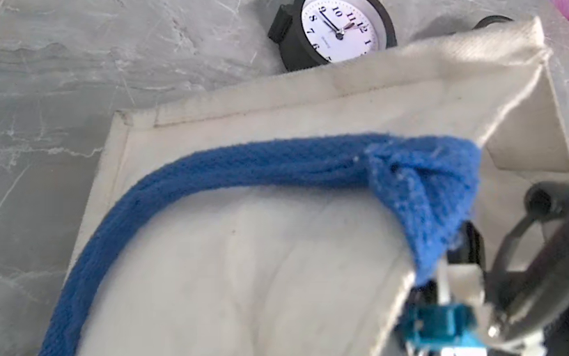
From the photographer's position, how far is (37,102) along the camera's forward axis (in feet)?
1.184

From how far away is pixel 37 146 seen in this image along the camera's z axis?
350mm

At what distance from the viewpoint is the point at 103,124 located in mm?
369

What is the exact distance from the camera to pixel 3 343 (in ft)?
0.998

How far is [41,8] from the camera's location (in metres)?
0.387

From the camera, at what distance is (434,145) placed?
3.72 inches
